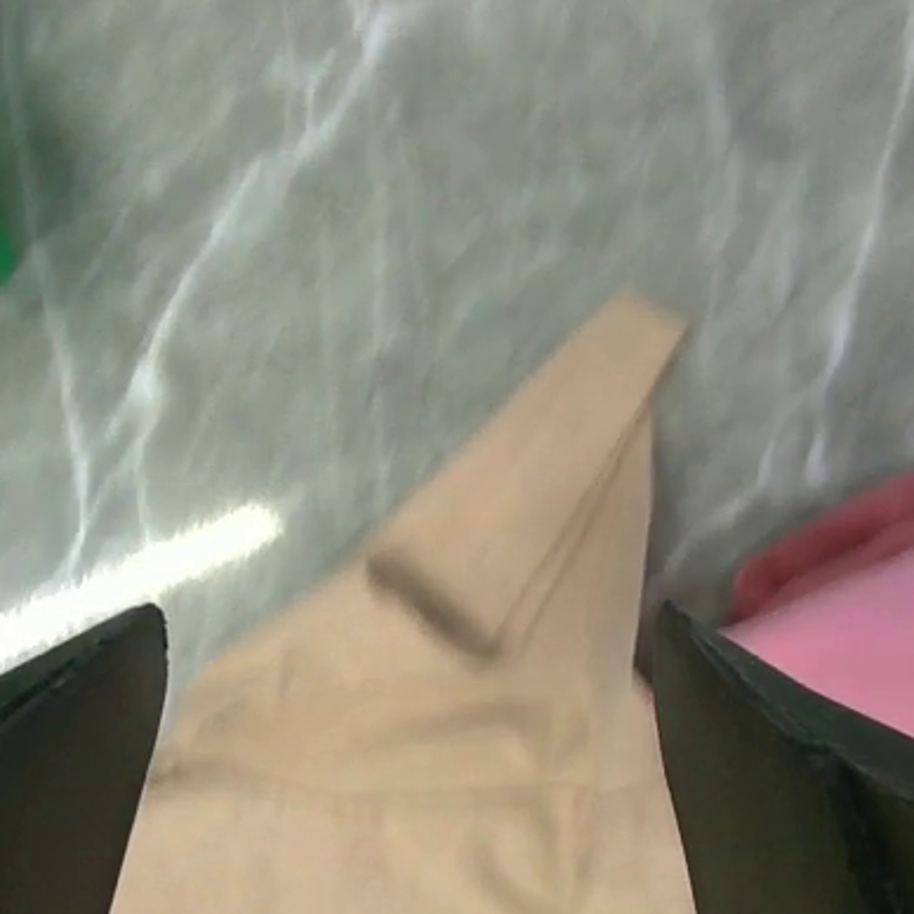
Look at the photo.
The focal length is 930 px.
end effector to the tan cloth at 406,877 axial (centimetres) = 2.2
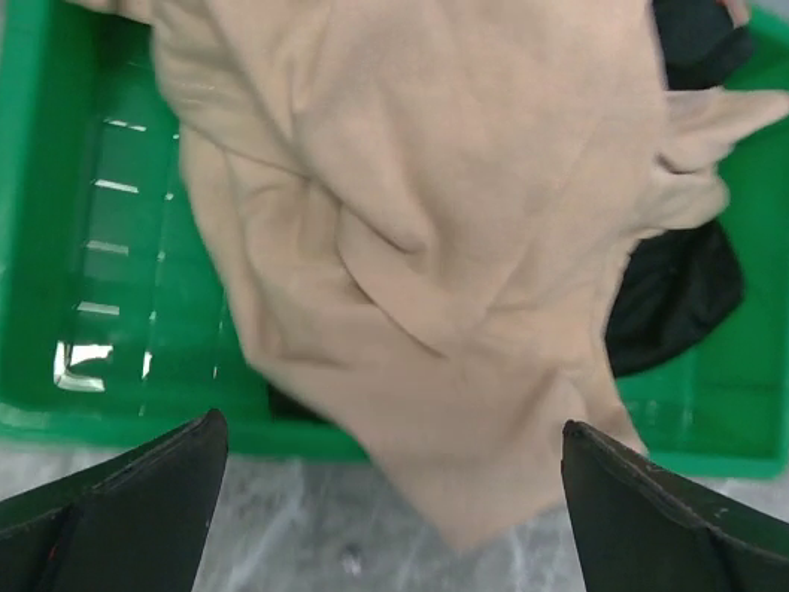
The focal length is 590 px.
end effector to the tan cloth at 428,182 axial (centimetres) = 10.9
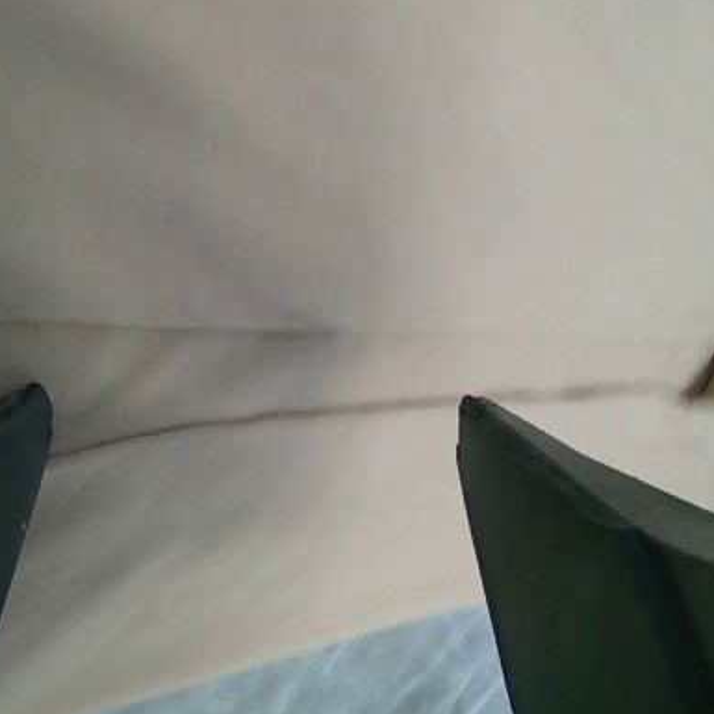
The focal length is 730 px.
end effector to the tan cloth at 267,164 axial (centimetres) = 4.6
